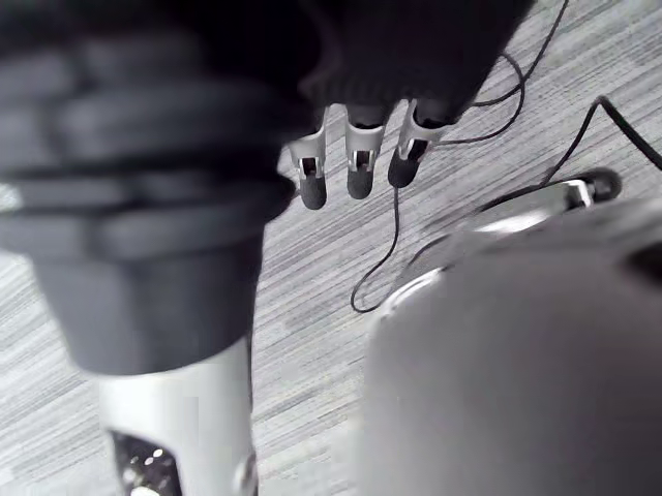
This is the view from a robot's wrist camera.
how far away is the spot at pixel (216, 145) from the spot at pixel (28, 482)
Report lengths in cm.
109.9

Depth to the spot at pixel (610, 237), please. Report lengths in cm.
19.7

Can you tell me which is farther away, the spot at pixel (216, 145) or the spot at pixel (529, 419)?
spot at pixel (529, 419)

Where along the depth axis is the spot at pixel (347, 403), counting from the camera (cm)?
55.5

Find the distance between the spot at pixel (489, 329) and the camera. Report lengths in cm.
19.9

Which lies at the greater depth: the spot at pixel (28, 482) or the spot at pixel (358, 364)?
spot at pixel (28, 482)

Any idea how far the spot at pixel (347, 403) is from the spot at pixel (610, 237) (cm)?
47.0

